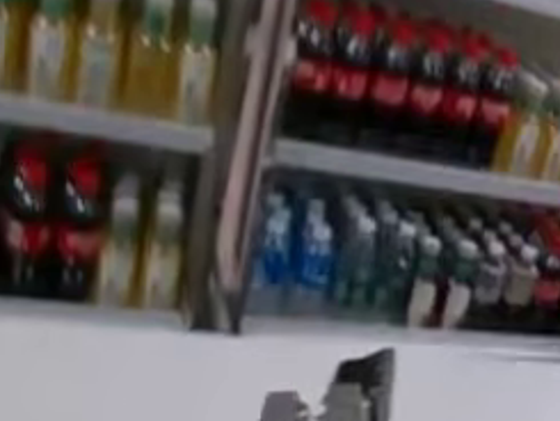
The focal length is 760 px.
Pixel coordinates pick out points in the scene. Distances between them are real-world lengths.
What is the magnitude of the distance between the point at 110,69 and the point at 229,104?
0.188 meters

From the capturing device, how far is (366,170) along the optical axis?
1.353m

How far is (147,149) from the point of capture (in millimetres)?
1498

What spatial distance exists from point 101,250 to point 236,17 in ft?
1.453

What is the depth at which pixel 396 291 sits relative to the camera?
1452mm

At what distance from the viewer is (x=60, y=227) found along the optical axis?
1311mm

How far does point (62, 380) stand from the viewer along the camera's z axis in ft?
1.434

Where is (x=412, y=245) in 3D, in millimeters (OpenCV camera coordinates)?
(255, 68, 1430)

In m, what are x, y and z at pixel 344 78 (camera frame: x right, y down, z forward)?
(0.114, -0.229, 1.319)

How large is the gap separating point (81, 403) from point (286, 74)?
0.838 metres

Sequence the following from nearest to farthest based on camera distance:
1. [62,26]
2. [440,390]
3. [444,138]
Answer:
[440,390], [62,26], [444,138]

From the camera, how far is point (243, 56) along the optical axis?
1.204m

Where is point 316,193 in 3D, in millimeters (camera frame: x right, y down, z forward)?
(79, -35, 1559)

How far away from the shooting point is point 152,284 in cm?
135.6

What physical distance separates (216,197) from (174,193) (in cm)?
16.2

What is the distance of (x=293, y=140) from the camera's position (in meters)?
1.306

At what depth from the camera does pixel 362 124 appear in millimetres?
1369

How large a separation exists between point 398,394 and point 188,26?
36.85 inches

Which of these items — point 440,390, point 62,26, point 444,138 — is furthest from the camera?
point 444,138

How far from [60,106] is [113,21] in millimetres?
153

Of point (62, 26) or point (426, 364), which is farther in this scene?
point (62, 26)

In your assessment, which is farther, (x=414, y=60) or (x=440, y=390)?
(x=414, y=60)
